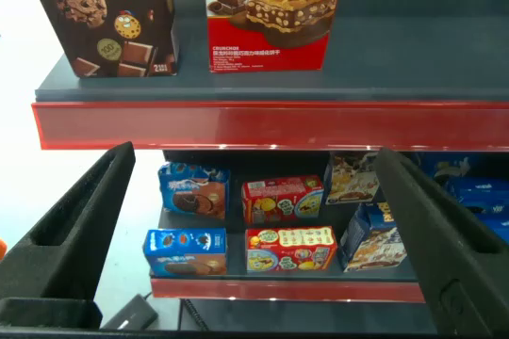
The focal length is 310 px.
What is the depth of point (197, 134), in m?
0.253
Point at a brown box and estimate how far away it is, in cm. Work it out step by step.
Position in the image: (115, 33)
Endpoints: (58, 38), (174, 38)
Size in pixels = 174 - 58 = 116 px
True size ≈ 9.0 cm
Distance = focal length * true size / size in pixels = 310 * 9.0 / 116 = 24.1 cm
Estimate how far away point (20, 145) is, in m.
1.558
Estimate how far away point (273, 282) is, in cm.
56.7
